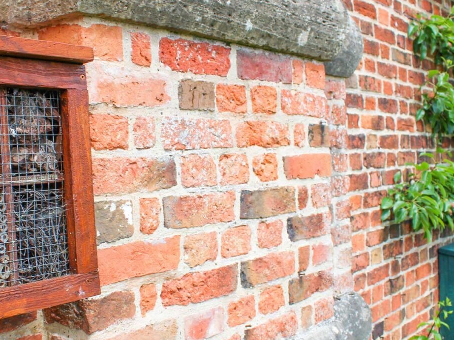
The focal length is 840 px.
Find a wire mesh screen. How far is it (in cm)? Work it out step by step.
Position in the image: (5, 185)
Endpoints: (0, 87), (10, 285)
Apparent span = sqrt((10 - 0)**2 + (285 - 87)**2) = 198 px
Physical span ~ 26.8 cm
Distance = focal length * physical span / apparent span = 840 * 26.8 / 198 = 113.7 cm
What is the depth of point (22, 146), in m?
1.183
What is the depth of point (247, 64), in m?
1.632
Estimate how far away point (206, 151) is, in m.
1.527
